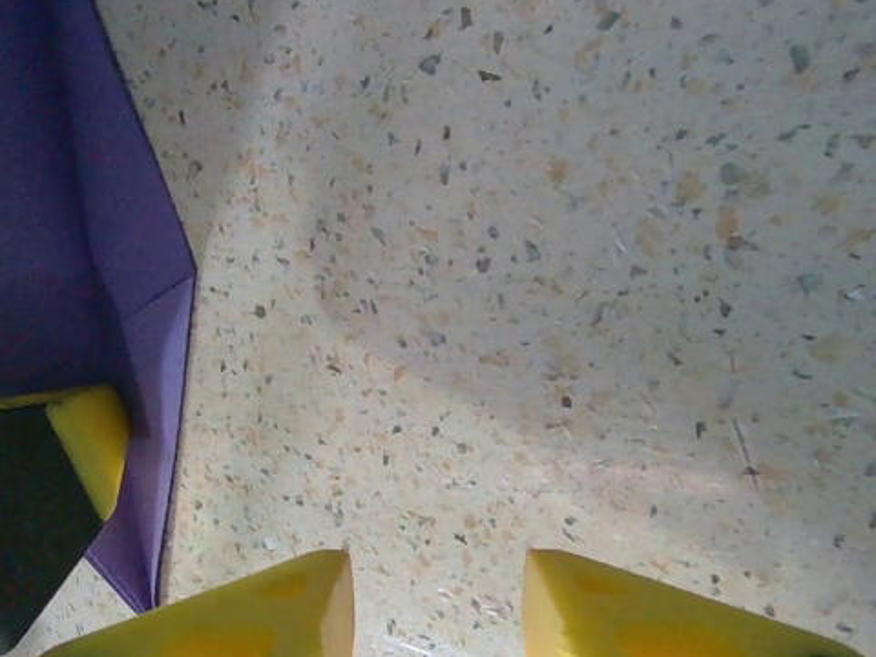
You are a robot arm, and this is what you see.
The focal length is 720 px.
**Which way is the purple paper seen at (8, 212) from the fingertips, left or right, and how far? Use a full sentence.**
The off-center distance of the purple paper seen at (8, 212) from the gripper centerline is 111 millimetres to the left.

**How far to go forward till I'm level with the purple paper seen at (8, 212)? Use a full sentence.**
Only counting the approach direction, the purple paper seen at (8, 212) is forward of the fingertip plane by 110 millimetres.

**wrist view, fingers at the purple paper seen at (8, 212), up or down? Use a full sentence.**
In the gripper's camera frame, the direction toward the purple paper seen at (8, 212) is up.

